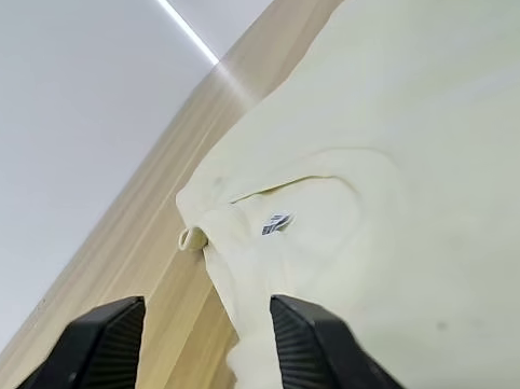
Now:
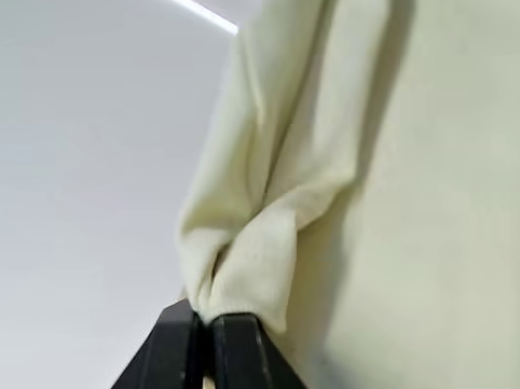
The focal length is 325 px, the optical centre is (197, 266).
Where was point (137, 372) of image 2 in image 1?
on the gripper
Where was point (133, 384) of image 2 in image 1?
on the gripper
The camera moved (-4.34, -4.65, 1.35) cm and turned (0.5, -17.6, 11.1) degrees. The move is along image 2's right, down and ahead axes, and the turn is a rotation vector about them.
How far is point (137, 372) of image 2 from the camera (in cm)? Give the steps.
In image 1: it moves with the camera, so can't triangulate
Depth ≈ 6.5 cm
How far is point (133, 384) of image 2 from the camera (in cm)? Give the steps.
In image 1: it moves with the camera, so can't triangulate
Depth ≈ 6.3 cm
